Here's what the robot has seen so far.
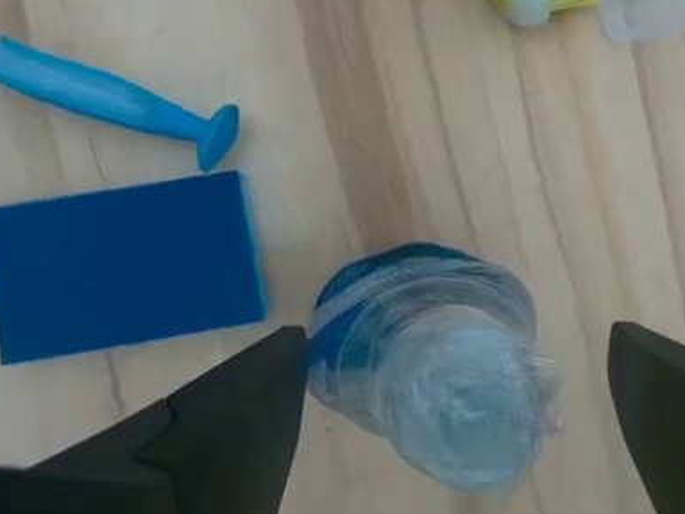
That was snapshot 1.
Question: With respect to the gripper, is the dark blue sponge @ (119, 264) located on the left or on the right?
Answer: left

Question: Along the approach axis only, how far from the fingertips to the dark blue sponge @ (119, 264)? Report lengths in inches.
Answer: 4.7

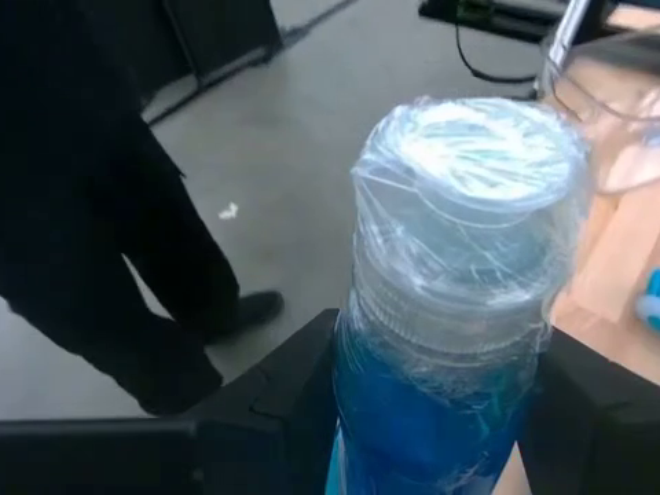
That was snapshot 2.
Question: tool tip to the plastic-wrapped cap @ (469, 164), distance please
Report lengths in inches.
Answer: 1.9

